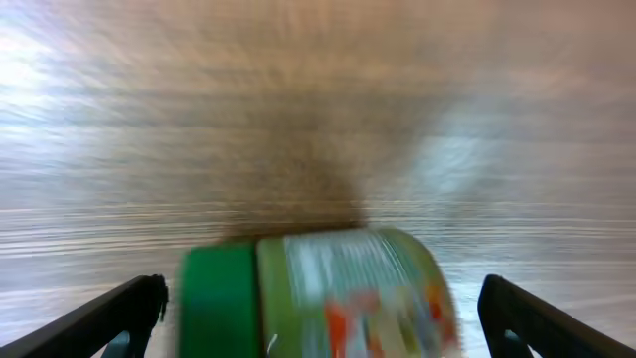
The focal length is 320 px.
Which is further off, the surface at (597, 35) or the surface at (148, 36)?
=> The surface at (597, 35)
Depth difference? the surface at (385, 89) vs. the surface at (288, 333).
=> 58 mm
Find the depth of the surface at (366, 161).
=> 151 mm
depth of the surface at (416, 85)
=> 149 mm
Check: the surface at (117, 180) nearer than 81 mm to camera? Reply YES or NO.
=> NO
